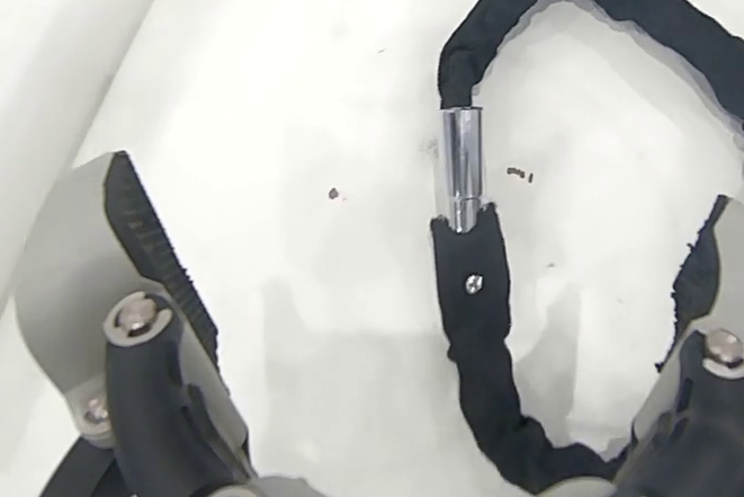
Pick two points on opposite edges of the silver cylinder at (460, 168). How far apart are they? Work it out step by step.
True size ≈ 4.7 cm
Opposite edges: (459, 107), (463, 231)
Size in the image = √((463 − 459)² + (231 − 107)²) = 124 px
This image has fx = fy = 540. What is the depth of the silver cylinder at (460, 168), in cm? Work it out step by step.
Distance = focal length × true size / size in the image = 540 × 4.7 / 124 = 20.5 cm
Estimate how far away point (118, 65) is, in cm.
26.8
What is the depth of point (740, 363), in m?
0.083
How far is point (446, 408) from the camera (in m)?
0.206
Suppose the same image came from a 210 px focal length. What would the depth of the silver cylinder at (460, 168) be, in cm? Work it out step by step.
Distance = focal length × true size / size in the image = 210 × 4.7 / 124 = 8.0 cm
